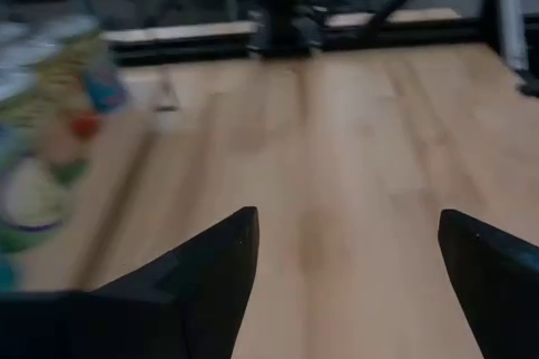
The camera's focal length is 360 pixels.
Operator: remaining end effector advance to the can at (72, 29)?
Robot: The forward distance from the fingertips along the gripper's axis to the can at (72, 29) is 33.2 centimeters.
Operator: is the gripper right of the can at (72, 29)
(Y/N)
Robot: Y
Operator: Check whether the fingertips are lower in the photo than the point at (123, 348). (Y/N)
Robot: N.
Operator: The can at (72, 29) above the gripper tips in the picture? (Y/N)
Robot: Y.
